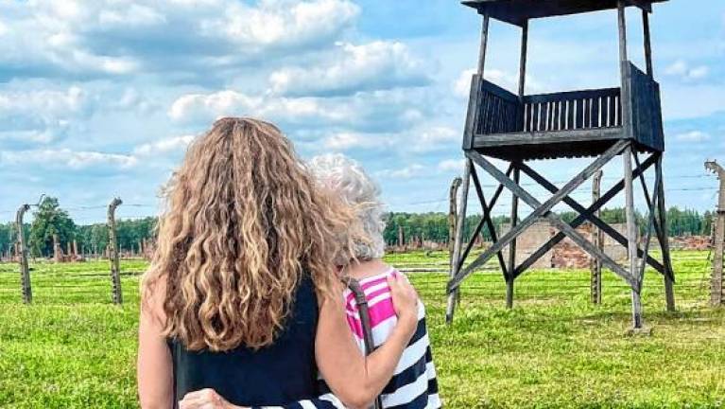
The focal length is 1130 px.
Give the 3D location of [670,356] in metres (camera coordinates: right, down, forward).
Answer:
(3.51, 1.73, 12.92)

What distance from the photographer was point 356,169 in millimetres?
3844

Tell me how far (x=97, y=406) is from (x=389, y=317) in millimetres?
6061

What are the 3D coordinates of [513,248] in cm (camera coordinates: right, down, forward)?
(264, 77, 1981)

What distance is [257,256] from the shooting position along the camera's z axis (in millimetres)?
3109

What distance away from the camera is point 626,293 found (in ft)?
84.3

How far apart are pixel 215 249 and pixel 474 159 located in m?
13.7

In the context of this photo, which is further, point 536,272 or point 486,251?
point 536,272

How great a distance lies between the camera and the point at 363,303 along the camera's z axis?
361cm

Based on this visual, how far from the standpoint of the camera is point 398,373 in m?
3.93

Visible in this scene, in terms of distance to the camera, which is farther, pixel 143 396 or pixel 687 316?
pixel 687 316

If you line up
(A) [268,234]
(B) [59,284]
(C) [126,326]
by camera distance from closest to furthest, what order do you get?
(A) [268,234] < (C) [126,326] < (B) [59,284]

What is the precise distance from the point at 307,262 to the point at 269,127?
0.40m

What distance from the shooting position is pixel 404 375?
12.9 feet

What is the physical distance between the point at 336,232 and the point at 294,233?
235 mm

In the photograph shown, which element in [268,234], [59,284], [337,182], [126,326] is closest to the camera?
[268,234]

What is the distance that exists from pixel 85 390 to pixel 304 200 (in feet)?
23.6

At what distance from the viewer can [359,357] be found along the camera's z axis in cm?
330

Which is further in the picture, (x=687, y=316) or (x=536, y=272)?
(x=536, y=272)

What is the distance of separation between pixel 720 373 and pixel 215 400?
30.4ft

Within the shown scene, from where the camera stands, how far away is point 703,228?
248 ft

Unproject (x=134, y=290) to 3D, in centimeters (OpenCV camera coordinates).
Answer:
(-619, 232, 3080)

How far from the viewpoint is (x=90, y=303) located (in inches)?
926
